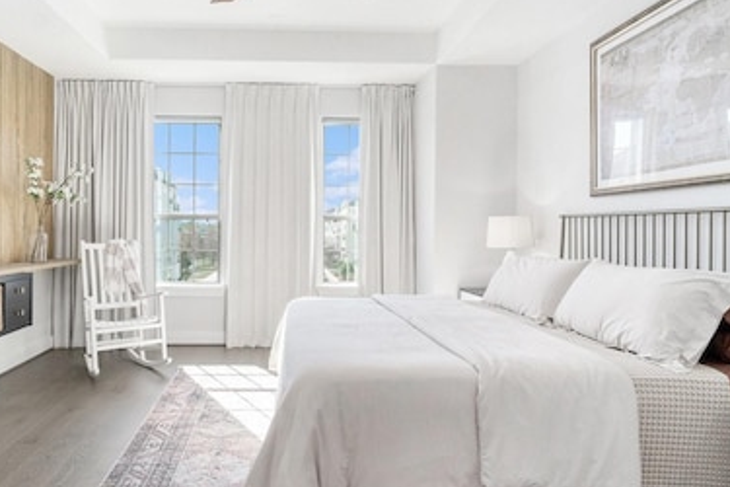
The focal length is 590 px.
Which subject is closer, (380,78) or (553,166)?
(553,166)

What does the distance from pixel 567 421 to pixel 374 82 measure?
4.26 meters

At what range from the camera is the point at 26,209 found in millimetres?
4658

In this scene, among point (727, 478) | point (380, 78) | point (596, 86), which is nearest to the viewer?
point (727, 478)

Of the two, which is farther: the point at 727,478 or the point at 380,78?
the point at 380,78

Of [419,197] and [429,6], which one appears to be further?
[419,197]

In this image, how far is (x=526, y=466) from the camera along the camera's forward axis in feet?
6.00

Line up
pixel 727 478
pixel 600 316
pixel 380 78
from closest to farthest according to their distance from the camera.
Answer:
pixel 727 478, pixel 600 316, pixel 380 78

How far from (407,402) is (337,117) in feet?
14.1

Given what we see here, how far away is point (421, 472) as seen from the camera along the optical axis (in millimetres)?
1793

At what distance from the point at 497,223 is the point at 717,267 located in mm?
1826

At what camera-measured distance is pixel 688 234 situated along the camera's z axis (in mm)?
3043

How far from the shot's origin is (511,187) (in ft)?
16.8

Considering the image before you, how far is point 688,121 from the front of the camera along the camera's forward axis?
302 centimetres

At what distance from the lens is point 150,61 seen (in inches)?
188

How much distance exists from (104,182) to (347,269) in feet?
8.08

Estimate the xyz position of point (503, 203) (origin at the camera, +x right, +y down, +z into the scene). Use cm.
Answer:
(114, -33, 512)

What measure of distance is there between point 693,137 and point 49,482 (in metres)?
3.33

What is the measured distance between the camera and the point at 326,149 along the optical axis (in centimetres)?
580

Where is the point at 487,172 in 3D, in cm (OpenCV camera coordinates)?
(101, -59, 509)

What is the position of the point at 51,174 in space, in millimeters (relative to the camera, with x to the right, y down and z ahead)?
(-2903, -638, 5166)

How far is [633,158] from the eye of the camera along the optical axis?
137 inches

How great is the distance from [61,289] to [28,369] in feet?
3.38
